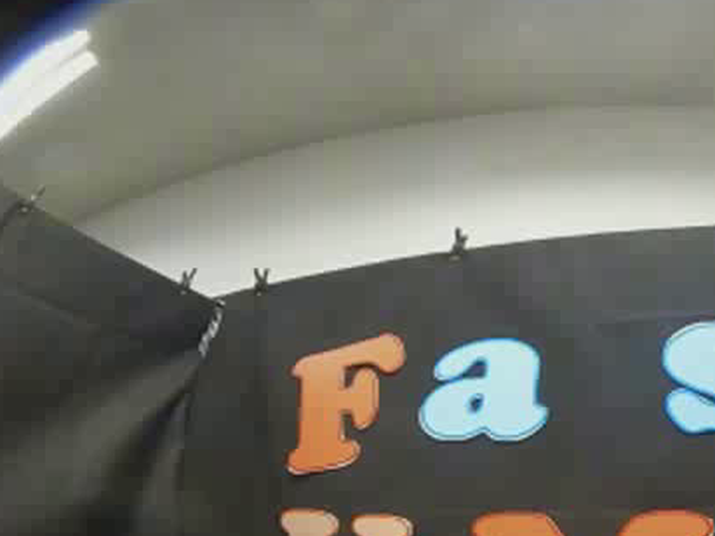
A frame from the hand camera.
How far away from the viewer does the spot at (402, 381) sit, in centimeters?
97.3 centimeters.
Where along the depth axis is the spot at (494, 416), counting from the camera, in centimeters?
82.7 centimeters.
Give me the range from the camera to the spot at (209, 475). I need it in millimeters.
1153 millimeters.
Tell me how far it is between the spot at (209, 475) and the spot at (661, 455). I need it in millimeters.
930 millimeters.
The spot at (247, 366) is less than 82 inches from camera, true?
Yes.
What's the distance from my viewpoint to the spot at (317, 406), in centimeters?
105.1 centimeters.
